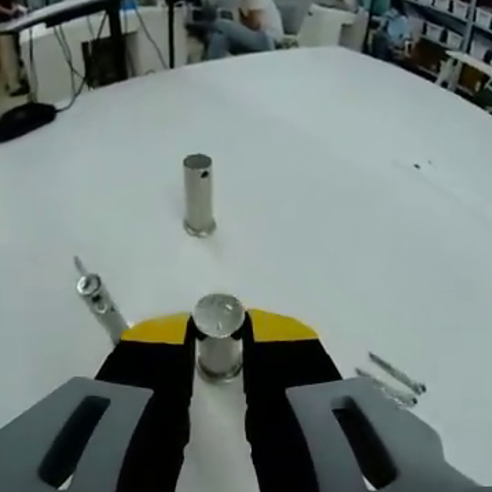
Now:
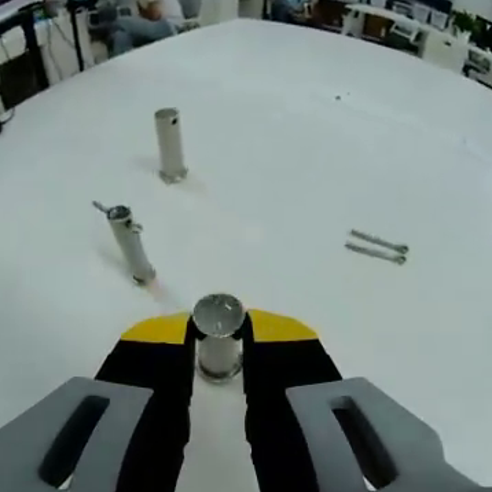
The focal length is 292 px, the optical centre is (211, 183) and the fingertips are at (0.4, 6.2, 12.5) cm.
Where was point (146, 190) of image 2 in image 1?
[164, 236]
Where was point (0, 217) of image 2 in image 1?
[19, 217]
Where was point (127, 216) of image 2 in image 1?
[97, 290]
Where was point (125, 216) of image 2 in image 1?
[95, 290]
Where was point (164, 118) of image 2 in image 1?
[193, 169]
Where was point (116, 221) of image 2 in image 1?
[85, 295]
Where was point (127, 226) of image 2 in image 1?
[94, 302]
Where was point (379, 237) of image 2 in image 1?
[399, 366]
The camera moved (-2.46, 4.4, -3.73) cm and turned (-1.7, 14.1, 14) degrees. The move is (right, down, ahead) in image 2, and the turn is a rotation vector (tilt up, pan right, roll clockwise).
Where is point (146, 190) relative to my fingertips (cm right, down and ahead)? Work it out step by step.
Same point in image 1: (164, 236)
Lens distortion: small
Corrected for the turn = (164, 236) rotated by (1.7, -14.1, -14) degrees = (101, 250)
Disparity in y = 250 - 190 = 60 px
Pixels from centre = 250 - 183 = 67 px
Depth = (focal length * move down - pixels from centre * move ahead) / disparity = (292 * 4.4 - 67 * (-3.73)) / 60 = (1284.8 - (-249.91)) / 60 = 1534.71 / 60 = 25.6 cm
Right of the camera = (x - centre x) * depth / focal length = (146 - 211) * 25.6 / 292 = -5.7 cm
Down from the camera = (y - centre y) * depth / focal length = (190 - 183) * 25.6 / 292 = 0.6 cm
From the fingertips = (right, down, depth) - fingertips = (-5.7, 0.6, 25.6) - (0.4, 6.2, 12.5) = (-6.1, -5.6, 13.1) cm
Between the fingers? no
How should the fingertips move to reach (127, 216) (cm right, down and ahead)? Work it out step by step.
Same point in image 1: (97, 290)
Lens distortion: too large to triangulate
Depth ~ 14.5 cm
Right of the camera ~ -4.4 cm
Down from the camera ~ 1.7 cm
From the fingertips = (right, down, depth) - fingertips = (-4.4, 1.7, 14.5) - (0.4, 6.2, 12.5) = (-4.8, -4.5, 2.0) cm
Between the fingers? no
